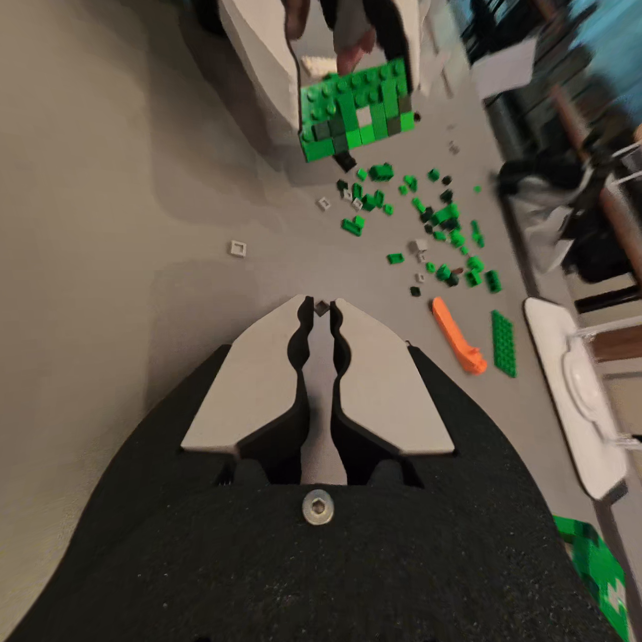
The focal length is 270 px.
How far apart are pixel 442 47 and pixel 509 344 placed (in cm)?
71.1

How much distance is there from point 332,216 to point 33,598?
21.7cm

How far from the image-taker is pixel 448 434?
0.066 meters

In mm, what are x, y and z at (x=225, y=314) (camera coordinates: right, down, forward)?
(-47, -3, 134)

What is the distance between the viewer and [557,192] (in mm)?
386

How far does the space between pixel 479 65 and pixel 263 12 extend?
3397mm

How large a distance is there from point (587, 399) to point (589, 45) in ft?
17.956

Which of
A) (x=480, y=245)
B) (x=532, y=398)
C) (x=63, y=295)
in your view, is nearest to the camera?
(x=63, y=295)

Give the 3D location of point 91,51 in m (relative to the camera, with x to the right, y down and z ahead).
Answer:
(-0.116, -0.137, 0.137)

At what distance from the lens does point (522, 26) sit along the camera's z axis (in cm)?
236.4

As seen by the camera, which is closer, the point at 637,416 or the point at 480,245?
the point at 480,245

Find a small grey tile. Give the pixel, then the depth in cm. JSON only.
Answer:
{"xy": [321, 308], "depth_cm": 16.6}

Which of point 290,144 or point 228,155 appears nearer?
point 228,155

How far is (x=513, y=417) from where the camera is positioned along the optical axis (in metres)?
0.250

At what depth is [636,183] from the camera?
6.115ft

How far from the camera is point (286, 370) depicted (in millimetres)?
84

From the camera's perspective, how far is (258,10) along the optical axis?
0.114 m

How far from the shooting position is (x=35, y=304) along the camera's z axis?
0.097 m
